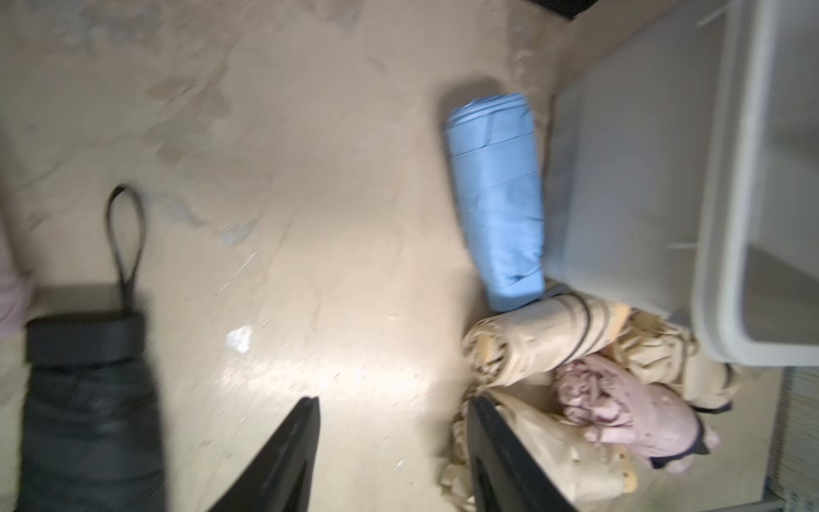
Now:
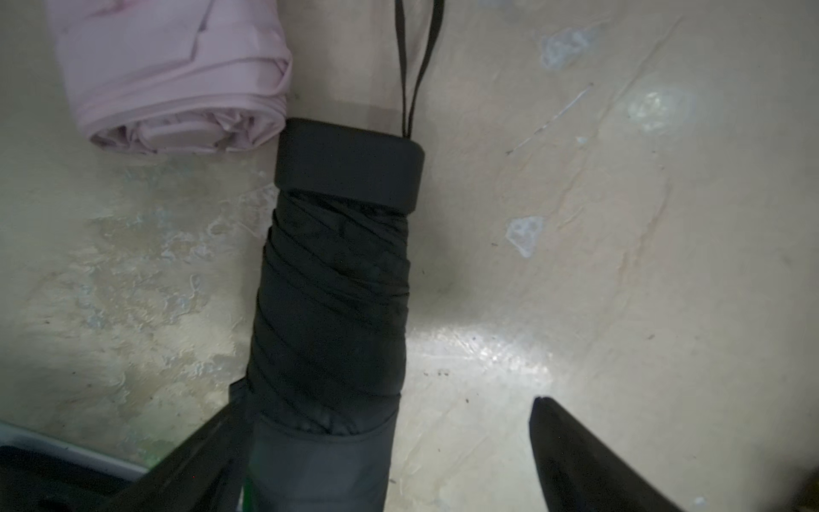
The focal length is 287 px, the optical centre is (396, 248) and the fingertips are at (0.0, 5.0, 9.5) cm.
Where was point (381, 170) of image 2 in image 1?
[104, 341]
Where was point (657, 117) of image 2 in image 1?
[299, 259]
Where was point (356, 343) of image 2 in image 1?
[101, 451]
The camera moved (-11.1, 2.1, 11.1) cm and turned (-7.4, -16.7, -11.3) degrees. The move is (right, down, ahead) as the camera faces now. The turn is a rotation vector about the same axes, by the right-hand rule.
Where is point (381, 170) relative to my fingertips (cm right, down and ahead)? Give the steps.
Match in image 1: (104, 341)
Lens distortion: small
With the camera's turn undone = (104, 341) rotated by (7.4, 16.7, 11.3) degrees = (235, 249)
Parallax in x = 235 - 381 = -146 px
Pixels from centre = 235 - 396 = -161 px
Depth = (focal length * move right - pixels from centre * move ahead) / parallax = (287 * (-11.1) - (-161) * 11.1) / (-146) = (-3185.7 - (-1787.1)) / (-146) = -1398.6 / (-146) = 9.6 cm
Right of the camera ~ -0.5 cm
Down from the camera ~ -2.4 cm
Offset = (right, down, depth) - fingertips = (-0.5, -2.4, 9.6) - (0.0, 5.0, 9.5) = (-0.5, -7.4, 0.1) cm
Is that point where the fingertips would close? no
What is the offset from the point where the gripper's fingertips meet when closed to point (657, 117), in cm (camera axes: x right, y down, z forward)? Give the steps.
Match in image 1: (299, 259)
Lens distortion: small
With the camera's turn undone = (299, 259) rotated by (7.4, 16.7, 11.3) degrees = (389, 212)
Parallax in x = 389 - 657 = -268 px
Pixels from centre = 389 - 396 = -7 px
Depth = (focal length * move right - pixels from centre * move ahead) / parallax = (287 * (-11.1) - (-7) * 11.1) / (-268) = (-3185.7 - (-77.7)) / (-268) = -3108 / (-268) = 11.6 cm
Right of the camera ~ 10.6 cm
Down from the camera ~ -5.0 cm
Offset = (right, down, depth) - fingertips = (10.6, -5.0, 11.6) - (0.0, 5.0, 9.5) = (10.6, -10.0, 2.1) cm
Is that point where the fingertips would close? no
